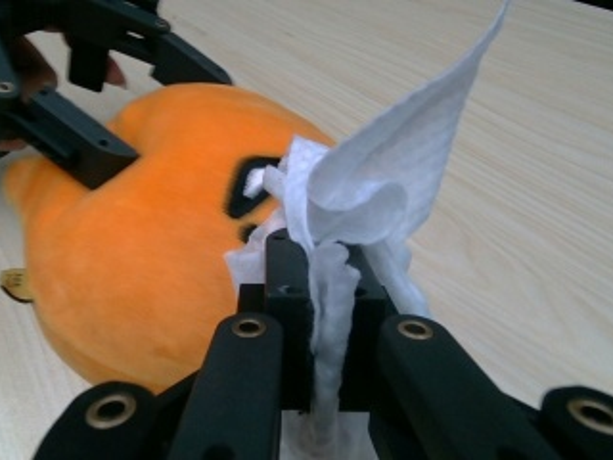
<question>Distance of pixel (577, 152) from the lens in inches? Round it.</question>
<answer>11 inches</answer>
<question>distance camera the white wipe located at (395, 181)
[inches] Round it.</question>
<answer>4 inches</answer>
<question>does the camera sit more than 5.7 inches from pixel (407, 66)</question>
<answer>Yes</answer>
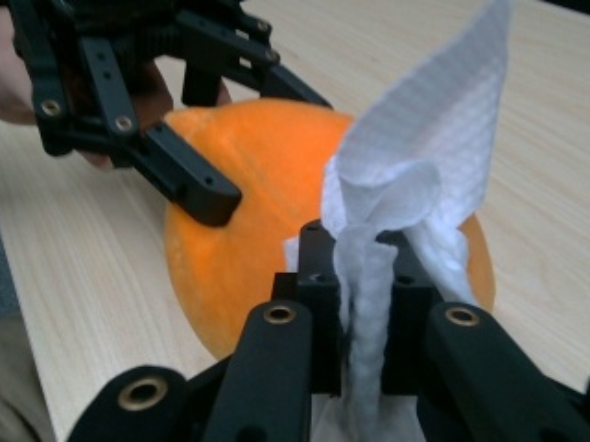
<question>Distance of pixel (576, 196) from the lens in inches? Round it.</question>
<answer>10 inches</answer>
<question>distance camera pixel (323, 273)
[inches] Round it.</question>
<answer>3 inches</answer>
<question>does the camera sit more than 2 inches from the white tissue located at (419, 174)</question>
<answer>Yes</answer>
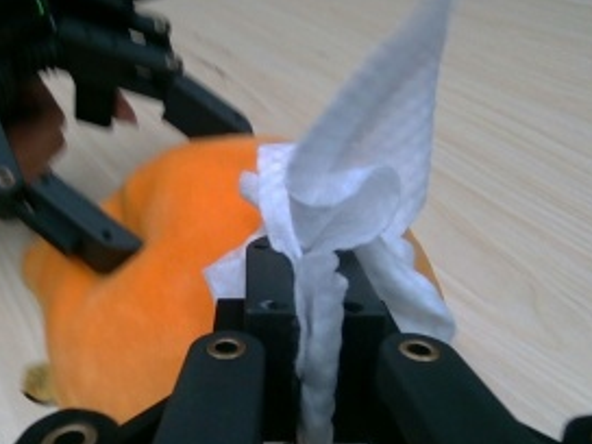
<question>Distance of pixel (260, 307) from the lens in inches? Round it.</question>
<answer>3 inches</answer>
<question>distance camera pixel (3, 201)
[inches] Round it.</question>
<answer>5 inches</answer>
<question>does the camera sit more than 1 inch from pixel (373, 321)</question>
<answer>Yes</answer>
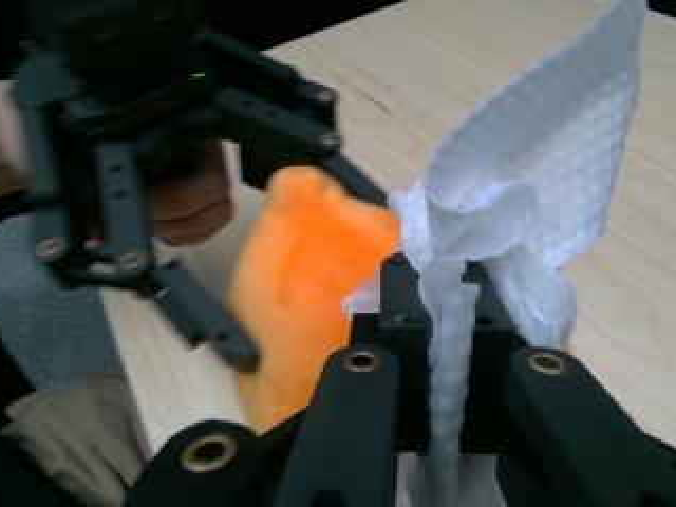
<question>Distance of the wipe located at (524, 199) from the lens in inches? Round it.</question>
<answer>4 inches</answer>
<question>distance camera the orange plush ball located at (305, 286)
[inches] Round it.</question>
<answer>5 inches</answer>
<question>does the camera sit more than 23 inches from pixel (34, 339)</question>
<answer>Yes</answer>
